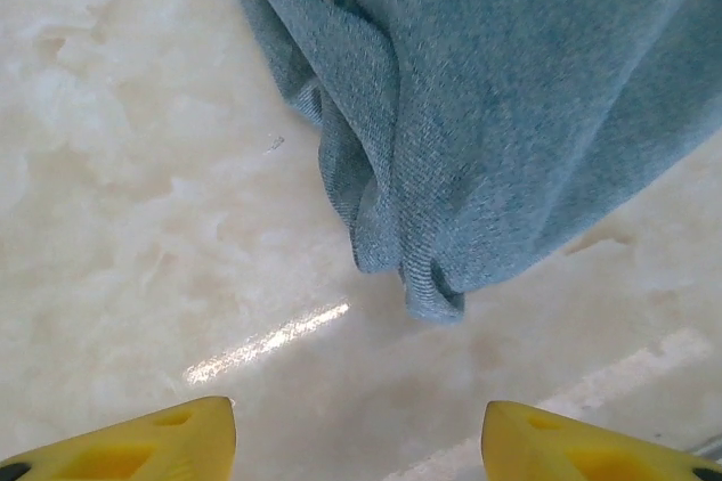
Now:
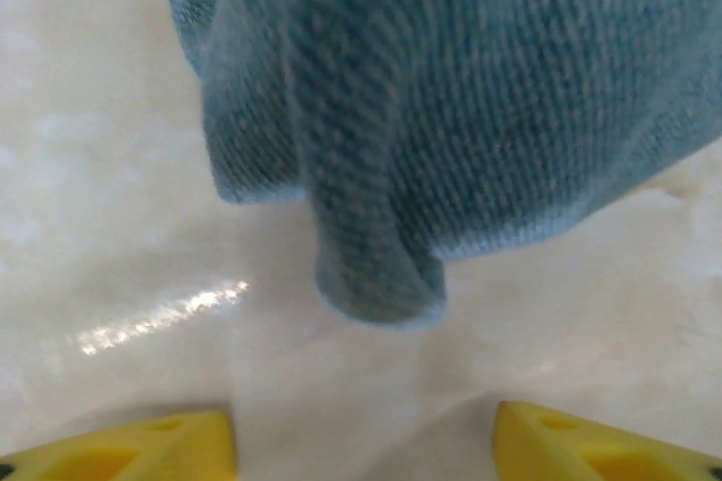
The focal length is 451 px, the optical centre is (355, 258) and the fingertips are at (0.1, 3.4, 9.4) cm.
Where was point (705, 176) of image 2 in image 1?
[640, 228]
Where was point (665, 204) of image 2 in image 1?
[616, 248]
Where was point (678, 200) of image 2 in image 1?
[624, 244]
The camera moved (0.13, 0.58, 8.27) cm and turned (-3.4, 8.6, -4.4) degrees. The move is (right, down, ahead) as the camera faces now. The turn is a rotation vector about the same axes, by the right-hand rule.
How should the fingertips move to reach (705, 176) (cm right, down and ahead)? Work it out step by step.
In image 1: (640, 228)
Lens distortion: small
With the camera's turn undone = (640, 228) rotated by (3.4, -8.6, 4.4) degrees = (556, 222)
Shift in x = 556 - 705 = -149 px
Pixels from centre = 556 - 355 = 201 px
Depth = (focal length × move right - pixels from centre × move ahead) / shift = (451 × 0.13 - 201 × 8.27) / (-149) = (58.63 - 1662.27) / (-149) = -1603.64 / (-149) = 10.8 cm
Right of the camera ≈ 8.6 cm
Down from the camera ≈ -2.0 cm
From the fingertips = (right, down, depth) - fingertips = (8.6, -2.0, 10.8) - (0.1, 3.4, 9.4) = (8.5, -5.4, 1.4) cm
Between the fingers? no
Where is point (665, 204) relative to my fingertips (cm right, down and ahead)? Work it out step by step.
In image 1: (616, 248)
Lens distortion: small
With the camera's turn undone = (616, 248) rotated by (3.4, -8.6, 4.4) degrees = (534, 239)
Shift in x = 534 - 665 = -131 px
Pixels from centre = 534 - 355 = 179 px
Depth = (focal length × move right - pixels from centre × move ahead) / shift = (451 × 0.13 - 179 × 8.27) / (-131) = (58.63 - 1480.33) / (-131) = -1421.7 / (-131) = 10.9 cm
Right of the camera ≈ 7.7 cm
Down from the camera ≈ -1.3 cm
From the fingertips = (right, down, depth) - fingertips = (7.7, -1.3, 10.9) - (0.1, 3.4, 9.4) = (7.6, -4.7, 1.5) cm
Between the fingers? no
